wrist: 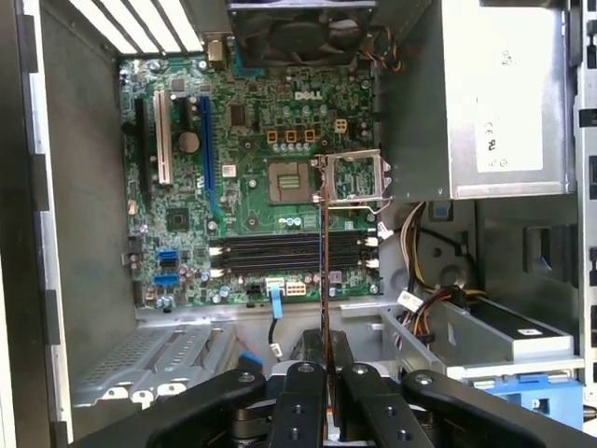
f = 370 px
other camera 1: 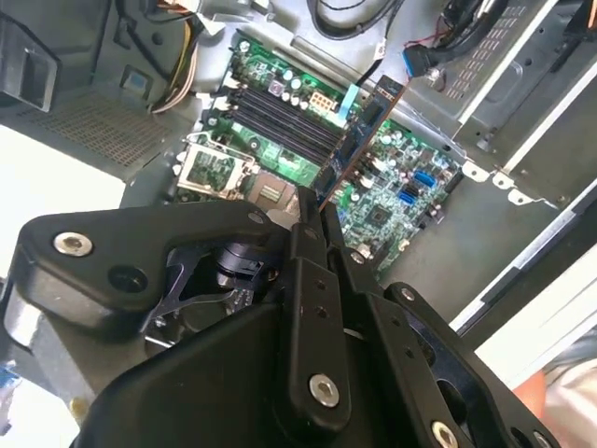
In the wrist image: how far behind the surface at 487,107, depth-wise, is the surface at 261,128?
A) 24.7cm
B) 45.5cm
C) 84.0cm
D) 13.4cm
D
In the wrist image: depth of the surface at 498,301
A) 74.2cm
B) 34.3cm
B
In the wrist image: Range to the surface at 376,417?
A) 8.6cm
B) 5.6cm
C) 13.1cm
A
